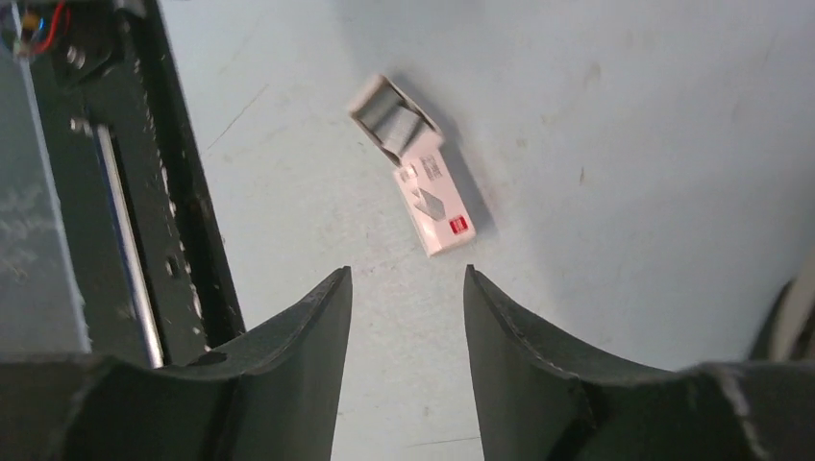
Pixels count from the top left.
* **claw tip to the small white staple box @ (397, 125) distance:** 12.6 cm
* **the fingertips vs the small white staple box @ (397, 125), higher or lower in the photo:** lower
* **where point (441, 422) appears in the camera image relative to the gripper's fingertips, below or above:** below
